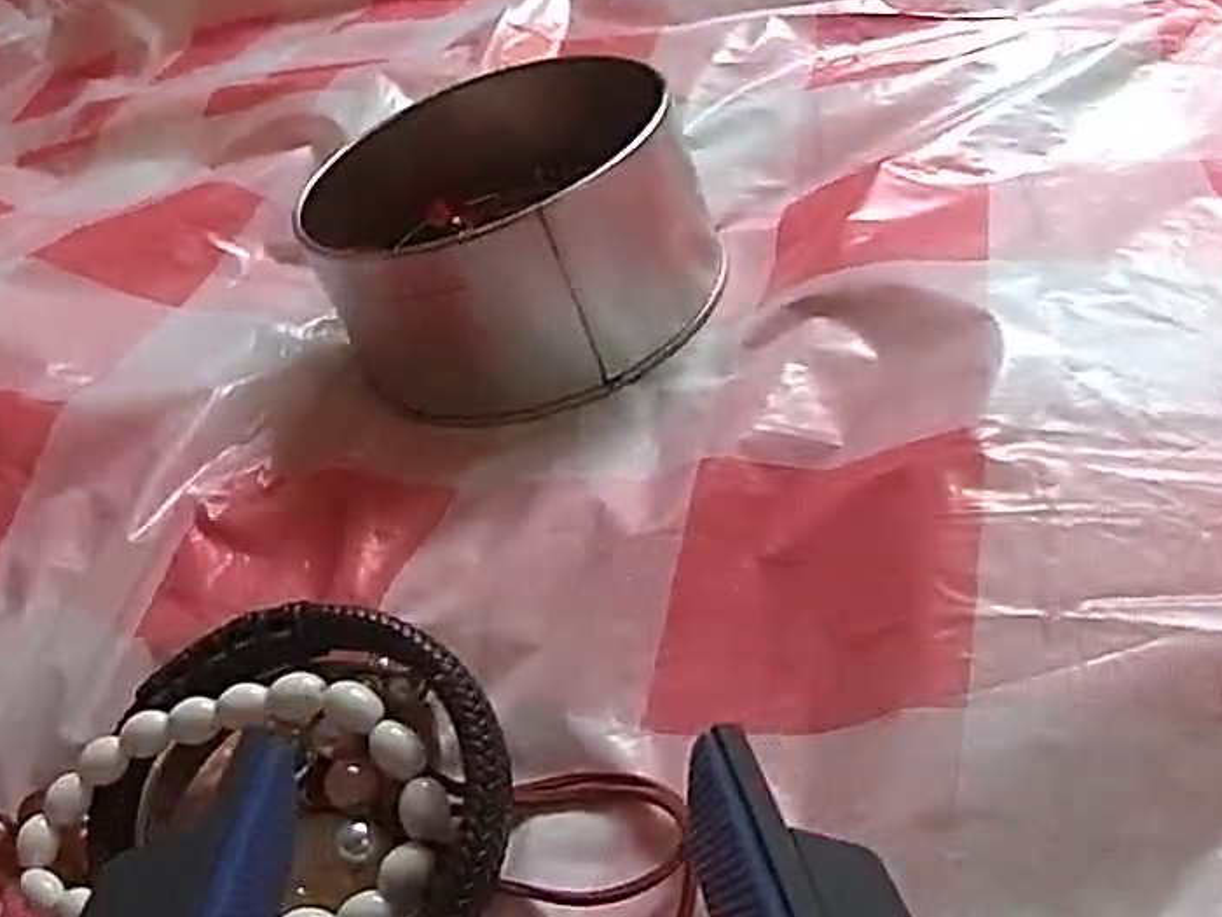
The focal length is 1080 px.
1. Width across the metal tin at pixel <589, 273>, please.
Just about 3 inches.
